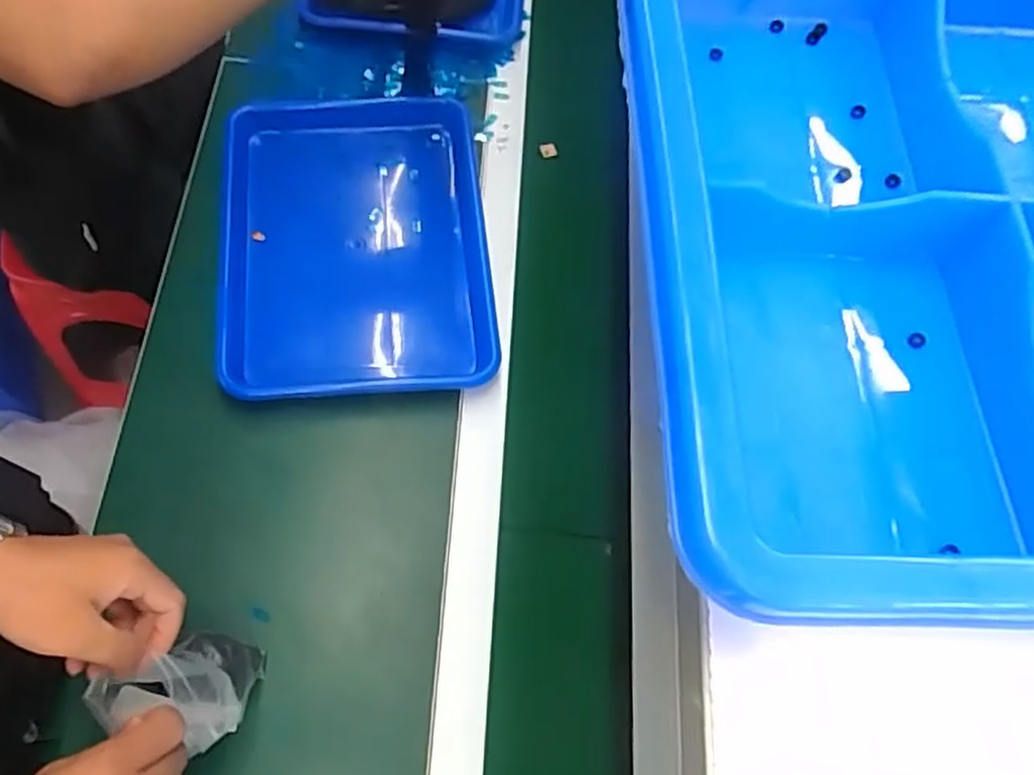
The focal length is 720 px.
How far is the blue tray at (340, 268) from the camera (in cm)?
70.1
